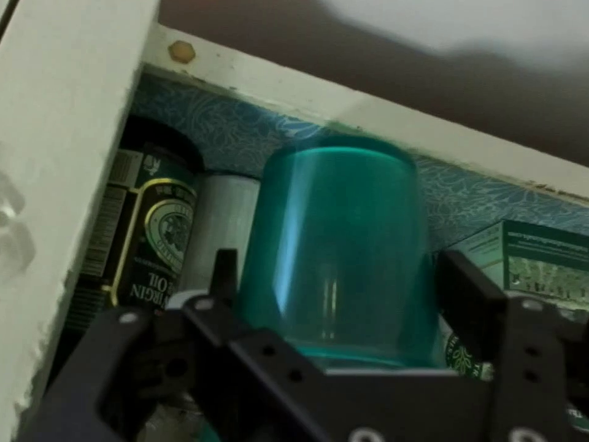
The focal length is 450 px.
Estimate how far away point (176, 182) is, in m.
0.229
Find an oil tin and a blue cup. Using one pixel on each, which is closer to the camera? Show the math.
Oil tin: at (161, 226), depth: about 21.9 cm
Blue cup: at (346, 215), depth: about 15.8 cm
Compare the depths: 15.8 < 21.9
Answer: blue cup
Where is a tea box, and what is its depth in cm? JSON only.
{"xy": [548, 257], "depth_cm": 26.8}
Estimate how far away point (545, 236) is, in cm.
27.2
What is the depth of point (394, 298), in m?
0.146
